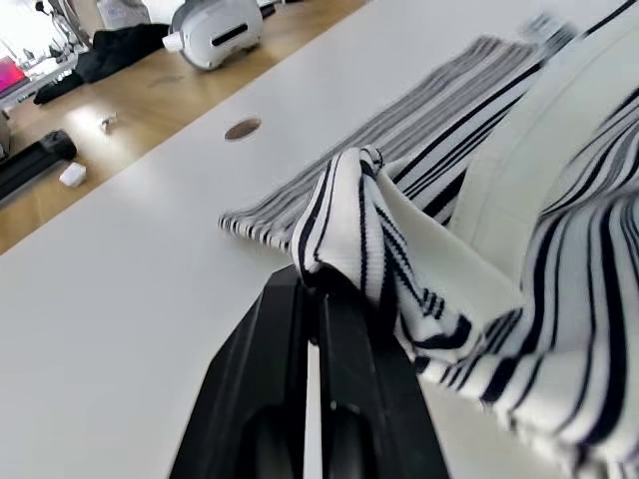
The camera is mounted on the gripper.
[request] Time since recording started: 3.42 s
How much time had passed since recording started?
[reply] 3.42 seconds had passed since recording started.
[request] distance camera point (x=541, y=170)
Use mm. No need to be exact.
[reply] Roughly 194 mm.
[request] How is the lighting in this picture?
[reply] The scene is brightly lit, with the upper left corner looking washed out.
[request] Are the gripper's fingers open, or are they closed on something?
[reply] Closed on striped fabric
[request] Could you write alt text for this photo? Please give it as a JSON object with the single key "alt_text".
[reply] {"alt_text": "A black gripper pinches a fold of white fabric with dark stripes above a white tabletop, with a wooden floor in the background."}
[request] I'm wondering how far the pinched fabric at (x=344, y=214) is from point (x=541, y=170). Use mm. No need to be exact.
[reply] Somewhere around 183 mm.
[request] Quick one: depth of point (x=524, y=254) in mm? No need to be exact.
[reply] The camera is 156 mm from point (x=524, y=254).
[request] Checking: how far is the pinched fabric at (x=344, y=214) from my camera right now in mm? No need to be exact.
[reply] 79 mm.
